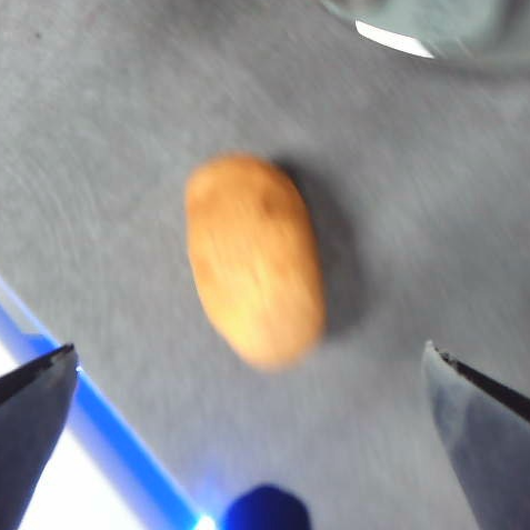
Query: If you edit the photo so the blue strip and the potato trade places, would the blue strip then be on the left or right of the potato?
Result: Right
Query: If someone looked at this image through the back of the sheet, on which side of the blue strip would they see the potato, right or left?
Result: Left
